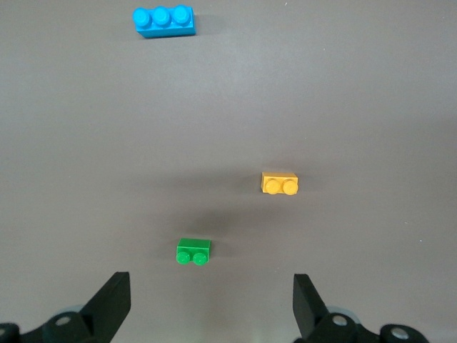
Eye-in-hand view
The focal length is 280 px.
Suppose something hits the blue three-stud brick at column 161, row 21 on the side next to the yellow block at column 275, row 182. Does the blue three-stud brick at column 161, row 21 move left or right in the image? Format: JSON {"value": "left"}
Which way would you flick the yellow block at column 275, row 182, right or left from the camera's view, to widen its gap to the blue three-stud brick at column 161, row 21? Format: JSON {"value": "right"}
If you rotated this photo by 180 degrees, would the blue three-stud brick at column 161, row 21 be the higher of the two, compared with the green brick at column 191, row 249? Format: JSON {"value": "no"}
